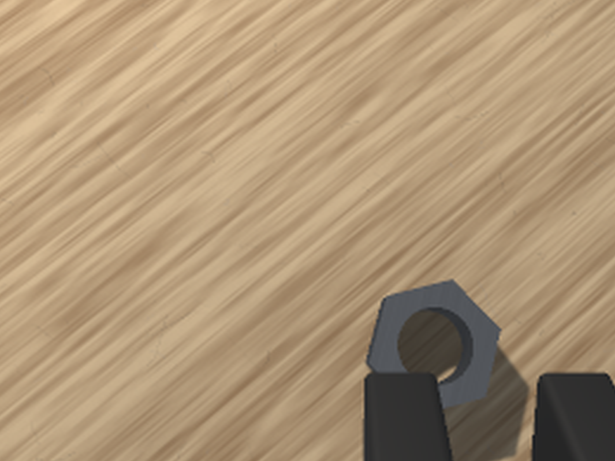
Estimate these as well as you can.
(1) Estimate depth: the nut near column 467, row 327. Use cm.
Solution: 22.0cm
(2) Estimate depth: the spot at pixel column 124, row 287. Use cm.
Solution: 23.8cm
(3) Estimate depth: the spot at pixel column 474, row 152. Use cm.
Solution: 24.4cm
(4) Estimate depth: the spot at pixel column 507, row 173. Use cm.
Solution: 24.3cm
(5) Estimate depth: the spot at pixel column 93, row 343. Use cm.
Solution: 23.6cm
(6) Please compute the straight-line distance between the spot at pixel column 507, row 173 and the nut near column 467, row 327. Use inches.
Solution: 2.0in
